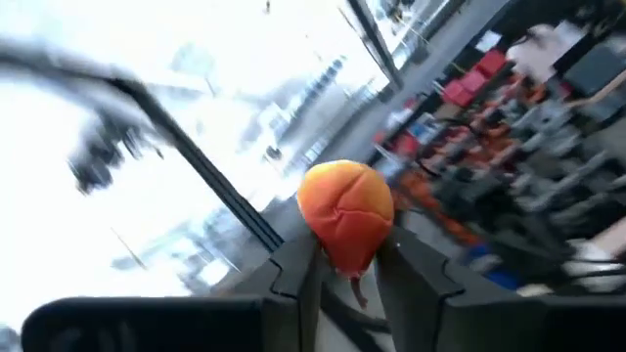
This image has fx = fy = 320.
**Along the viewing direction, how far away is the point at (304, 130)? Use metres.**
3.950

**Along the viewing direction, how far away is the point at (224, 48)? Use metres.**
2.526

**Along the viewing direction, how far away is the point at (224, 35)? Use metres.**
2.447

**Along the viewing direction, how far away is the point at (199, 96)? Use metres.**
2.652

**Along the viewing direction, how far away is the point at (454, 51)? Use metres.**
3.689

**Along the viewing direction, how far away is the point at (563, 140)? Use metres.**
1.886

